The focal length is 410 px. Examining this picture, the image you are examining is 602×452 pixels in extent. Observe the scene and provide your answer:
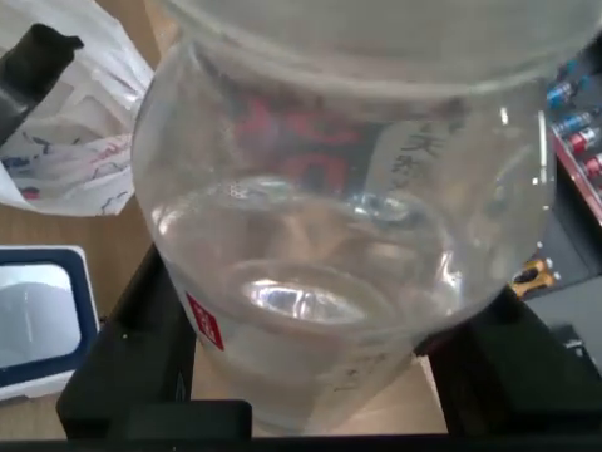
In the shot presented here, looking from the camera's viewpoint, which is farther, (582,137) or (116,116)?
(582,137)

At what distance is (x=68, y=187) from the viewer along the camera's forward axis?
0.335m

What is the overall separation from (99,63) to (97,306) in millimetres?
234

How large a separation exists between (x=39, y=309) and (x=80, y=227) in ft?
0.474

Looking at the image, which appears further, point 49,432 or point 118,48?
point 118,48

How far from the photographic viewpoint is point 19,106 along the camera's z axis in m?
0.272

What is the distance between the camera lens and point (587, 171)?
173.0 cm

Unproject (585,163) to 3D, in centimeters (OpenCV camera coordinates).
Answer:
(112.6, -24.8, 173.3)

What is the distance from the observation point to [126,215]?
1.450 feet

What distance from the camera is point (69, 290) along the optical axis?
0.279m

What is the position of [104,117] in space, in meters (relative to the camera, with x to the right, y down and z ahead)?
(-0.213, -0.118, 0.429)

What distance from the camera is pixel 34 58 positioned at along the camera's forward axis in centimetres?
27.0

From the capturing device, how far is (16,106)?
271 mm

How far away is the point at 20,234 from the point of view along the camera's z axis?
330 mm

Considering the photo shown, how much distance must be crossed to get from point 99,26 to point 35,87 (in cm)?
12.7

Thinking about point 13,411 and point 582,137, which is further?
point 582,137

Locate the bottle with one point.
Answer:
(353, 214)

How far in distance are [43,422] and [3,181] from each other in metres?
0.177
